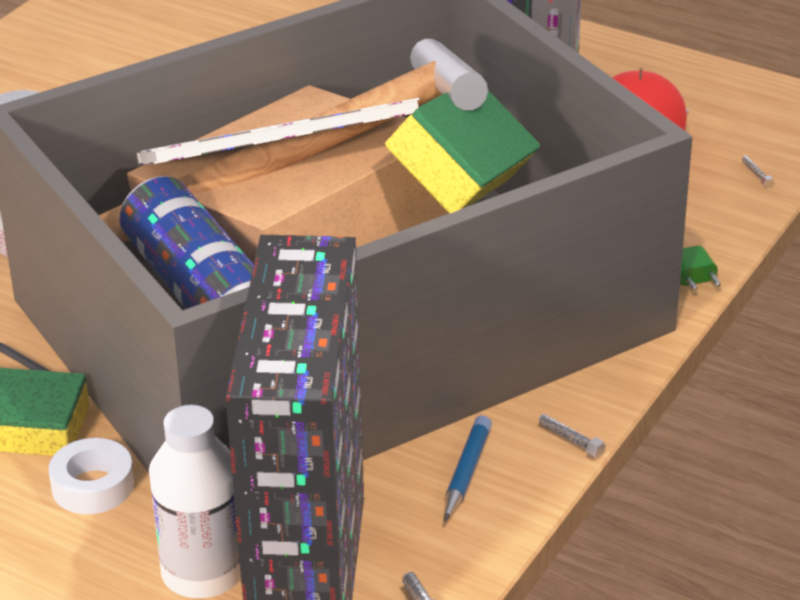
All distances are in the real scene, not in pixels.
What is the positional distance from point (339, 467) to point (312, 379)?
7.0 centimetres

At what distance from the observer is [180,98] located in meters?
1.53

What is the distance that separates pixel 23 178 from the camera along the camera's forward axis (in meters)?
1.43

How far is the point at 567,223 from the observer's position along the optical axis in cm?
139.5

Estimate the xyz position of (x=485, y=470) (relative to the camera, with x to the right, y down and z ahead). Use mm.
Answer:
(58, 116, 1400)

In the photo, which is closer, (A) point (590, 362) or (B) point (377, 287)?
(B) point (377, 287)

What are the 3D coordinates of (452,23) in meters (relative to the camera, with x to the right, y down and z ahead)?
(0.042, -0.220, 1.635)

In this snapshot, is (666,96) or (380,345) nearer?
(380,345)

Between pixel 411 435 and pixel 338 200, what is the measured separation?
0.559 feet

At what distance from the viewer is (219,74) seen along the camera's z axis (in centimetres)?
153.8

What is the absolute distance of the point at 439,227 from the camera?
4.380ft

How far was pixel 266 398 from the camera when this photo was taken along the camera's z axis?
112.6 centimetres

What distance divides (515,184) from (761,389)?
1.17m

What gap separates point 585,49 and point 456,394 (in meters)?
0.53

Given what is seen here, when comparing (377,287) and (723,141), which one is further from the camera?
(723,141)

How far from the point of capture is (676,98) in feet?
5.46

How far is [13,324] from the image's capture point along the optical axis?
1.54 m
